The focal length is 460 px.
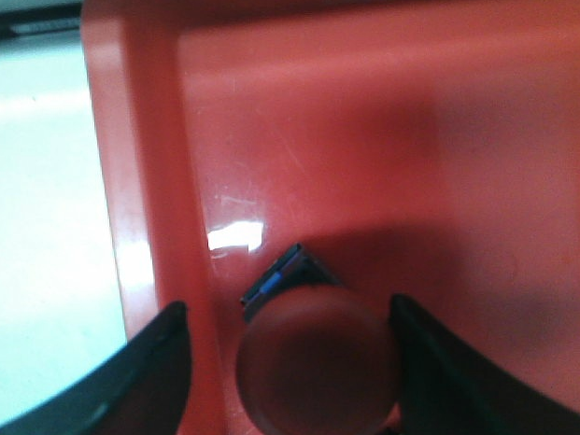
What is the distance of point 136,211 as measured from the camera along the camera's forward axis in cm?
14.8

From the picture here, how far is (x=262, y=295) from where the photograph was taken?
164 millimetres

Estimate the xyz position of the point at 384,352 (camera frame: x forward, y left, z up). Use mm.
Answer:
(104, -21, -30)

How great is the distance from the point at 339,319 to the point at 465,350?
2.7 cm

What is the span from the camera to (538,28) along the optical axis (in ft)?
0.592

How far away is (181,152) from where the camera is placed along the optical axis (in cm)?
17.0

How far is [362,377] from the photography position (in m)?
0.104

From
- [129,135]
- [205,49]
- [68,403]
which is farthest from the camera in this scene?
[205,49]

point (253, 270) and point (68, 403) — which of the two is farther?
point (253, 270)

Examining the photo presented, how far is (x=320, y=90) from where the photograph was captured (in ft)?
0.588

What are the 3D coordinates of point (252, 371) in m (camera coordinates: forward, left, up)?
(0.105, 0.008, -0.035)

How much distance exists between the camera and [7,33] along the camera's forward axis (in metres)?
0.173

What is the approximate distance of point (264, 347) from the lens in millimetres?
105

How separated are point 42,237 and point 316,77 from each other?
12.3 cm

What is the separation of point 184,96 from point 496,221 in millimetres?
132

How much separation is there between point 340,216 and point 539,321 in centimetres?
9.0

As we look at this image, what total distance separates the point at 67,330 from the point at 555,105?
0.211 m

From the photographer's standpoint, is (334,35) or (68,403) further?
(334,35)

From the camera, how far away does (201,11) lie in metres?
0.161

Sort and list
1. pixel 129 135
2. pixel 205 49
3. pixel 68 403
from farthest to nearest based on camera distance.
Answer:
pixel 205 49 > pixel 129 135 > pixel 68 403

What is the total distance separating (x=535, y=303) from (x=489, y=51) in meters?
0.101

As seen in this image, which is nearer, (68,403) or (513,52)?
(68,403)

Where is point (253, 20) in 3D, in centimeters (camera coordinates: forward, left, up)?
(17.0, 1.3, 7.3)
